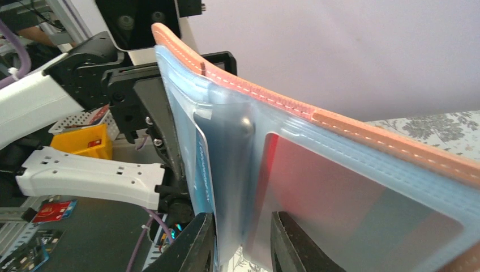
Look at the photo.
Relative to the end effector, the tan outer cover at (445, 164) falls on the right.
